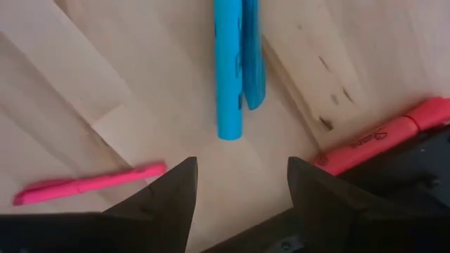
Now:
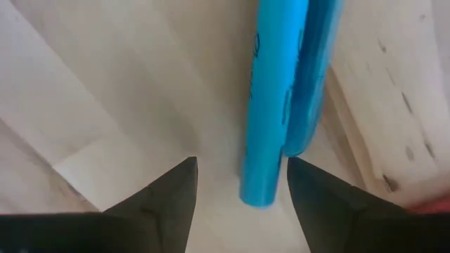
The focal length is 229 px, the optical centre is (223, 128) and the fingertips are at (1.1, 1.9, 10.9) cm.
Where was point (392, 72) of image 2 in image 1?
[309, 42]
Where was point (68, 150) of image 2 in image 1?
[101, 113]
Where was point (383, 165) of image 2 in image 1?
[318, 110]
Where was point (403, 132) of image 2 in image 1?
[327, 84]
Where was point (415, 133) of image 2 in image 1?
[336, 85]
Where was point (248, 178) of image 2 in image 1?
[221, 120]
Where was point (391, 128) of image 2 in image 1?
[318, 82]
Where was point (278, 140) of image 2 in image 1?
[234, 88]
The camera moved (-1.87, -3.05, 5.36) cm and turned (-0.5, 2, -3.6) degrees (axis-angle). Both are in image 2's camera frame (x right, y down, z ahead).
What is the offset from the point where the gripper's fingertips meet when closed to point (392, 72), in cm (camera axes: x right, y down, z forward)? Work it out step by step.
In image 1: (309, 42)
Lens distortion: small
With the camera's turn undone = (309, 42) rotated by (0.5, -2, 3.6) degrees = (305, 46)
Shift in x = 305 - 392 = -87 px
Pixels from centre = 305 - 223 = 82 px
Depth = (focal length * move right - pixels from centre * move ahead) / shift = (229 * (-1.87) - 82 * 5.36) / (-87) = (-428.23 - 439.52) / (-87) = -867.75 / (-87) = 10.0 cm
Right of the camera = (x - centre x) * depth / focal length = (392 - 223) * 10.0 / 229 = 7.4 cm
Down from the camera = (y - centre y) * depth / focal length = (72 - 128) * 10.0 / 229 = -2.4 cm
From the fingertips = (right, down, depth) - fingertips = (7.4, -2.4, 10.0) - (1.1, 1.9, 10.9) = (6.3, -4.3, -0.9) cm
If I closed now, would that point be between the fingertips? no
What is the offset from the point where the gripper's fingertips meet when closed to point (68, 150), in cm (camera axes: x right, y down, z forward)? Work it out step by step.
In image 1: (101, 113)
Lens distortion: small
With the camera's turn undone = (101, 113) rotated by (0.5, -2, 3.6) degrees = (92, 103)
Shift in y = 103 - 150 = -47 px
Pixels from centre = 103 - 128 = -25 px
Depth = (focal length * move down - pixels from centre * move ahead) / shift = (229 * (-3.05) - (-25) * 5.36) / (-47) = (-698.45 - (-134)) / (-47) = -564.45 / (-47) = 12.0 cm
Right of the camera = (x - centre x) * depth / focal length = (68 - 223) * 12.0 / 229 = -8.1 cm
Down from the camera = (y - centre y) * depth / focal length = (150 - 128) * 12.0 / 229 = 1.2 cm
From the fingertips = (right, down, depth) - fingertips = (-8.1, 1.2, 12.0) - (1.1, 1.9, 10.9) = (-9.2, -0.7, 1.1) cm
If I closed now, would that point be between the fingertips? no
